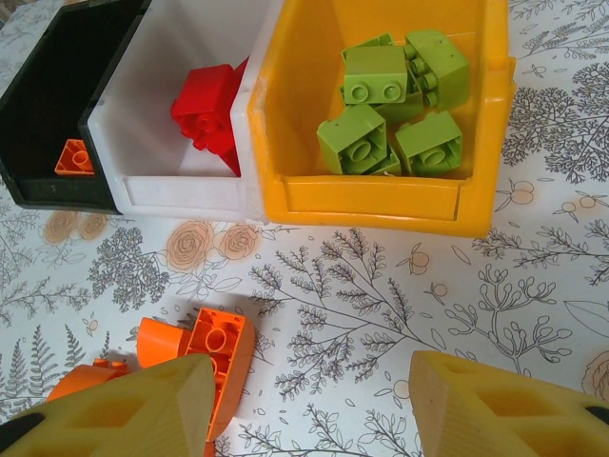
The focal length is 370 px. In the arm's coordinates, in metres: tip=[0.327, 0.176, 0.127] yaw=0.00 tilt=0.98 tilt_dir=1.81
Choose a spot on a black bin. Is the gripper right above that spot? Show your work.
Black bin: at (48, 105)
Where the gripper would land: (386, 399)
Offset right in the picture: about -0.253 m
Offset up in the picture: about 0.237 m
Picture right, in the arm's axes = (cos(yaw), sin(yaw)) = (cos(0.00), sin(0.00)) = (1.000, 0.000)
Picture up, in the arm's axes = (-sin(yaw), cos(yaw)) = (0.000, 1.000)
Move = offset right * picture right + offset up * picture up = -0.253 * (1.000, 0.000) + 0.237 * (0.000, 1.000) = (-0.253, 0.237) m
Target = tip + move = (0.327, 0.176) + (-0.253, 0.237) = (0.074, 0.413) m
Distance to move = sqrt((-0.253)^2 + 0.237^2) = 0.347 m
Lined up (within 0.02 m)? 0.347 >= 0.02, so no
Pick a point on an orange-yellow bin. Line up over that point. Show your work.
Orange-yellow bin: at (370, 206)
Where the gripper would land: (386, 399)
Offset right in the picture: about 0.009 m (measured in the arm's xy plane; from this camera angle, the point appears left of the landing spot)
Offset up in the picture: about 0.088 m
Picture right, in the arm's axes = (cos(yaw), sin(yaw)) = (cos(0.00), sin(0.00)) = (1.000, 0.000)
Picture up, in the arm's axes = (-sin(yaw), cos(yaw)) = (0.000, 1.000)
Move = offset right * picture right + offset up * picture up = 0.009 * (1.000, 0.000) + 0.088 * (0.000, 1.000) = (0.009, 0.088) m
Target = tip + move = (0.327, 0.176) + (0.009, 0.088) = (0.336, 0.264) m
Distance to move = sqrt(0.009^2 + 0.088^2) = 0.088 m
Lined up to begin with (within 0.02 m)? 0.088 >= 0.02, so no
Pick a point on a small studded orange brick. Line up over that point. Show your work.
Small studded orange brick: at (73, 156)
Where the gripper would land: (386, 399)
Offset right in the picture: about -0.224 m
Offset up in the picture: about 0.186 m
Picture right, in the arm's axes = (cos(yaw), sin(yaw)) = (cos(0.00), sin(0.00)) = (1.000, 0.000)
Picture up, in the arm's axes = (-sin(yaw), cos(yaw)) = (0.000, 1.000)
Move = offset right * picture right + offset up * picture up = -0.224 * (1.000, 0.000) + 0.186 * (0.000, 1.000) = (-0.224, 0.186) m
Target = tip + move = (0.327, 0.176) + (-0.224, 0.186) = (0.103, 0.362) m
Distance to move = sqrt((-0.224)^2 + 0.186^2) = 0.291 m
Lined up to begin with (within 0.02 m)? 0.291 >= 0.02, so no
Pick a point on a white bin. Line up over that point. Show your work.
White bin: at (181, 190)
Where the gripper would land: (386, 399)
Offset right in the picture: about -0.109 m
Offset up in the picture: about 0.123 m
Picture right, in the arm's axes = (cos(yaw), sin(yaw)) = (cos(0.00), sin(0.00)) = (1.000, 0.000)
Picture up, in the arm's axes = (-sin(yaw), cos(yaw)) = (0.000, 1.000)
Move = offset right * picture right + offset up * picture up = -0.109 * (1.000, 0.000) + 0.123 * (0.000, 1.000) = (-0.109, 0.123) m
Target = tip + move = (0.327, 0.176) + (-0.109, 0.123) = (0.218, 0.299) m
Distance to move = sqrt((-0.109)^2 + 0.123^2) = 0.164 m
Lined up to begin with (within 0.02 m)? 0.164 >= 0.02, so no
